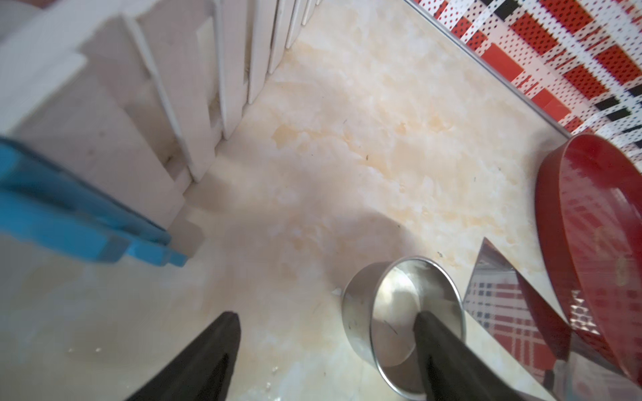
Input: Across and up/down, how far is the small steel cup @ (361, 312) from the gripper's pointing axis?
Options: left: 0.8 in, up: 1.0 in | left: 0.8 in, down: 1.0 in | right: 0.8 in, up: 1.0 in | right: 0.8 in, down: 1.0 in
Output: right: 0.8 in, down: 1.0 in
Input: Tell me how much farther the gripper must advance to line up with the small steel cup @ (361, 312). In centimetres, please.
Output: 2.6 cm
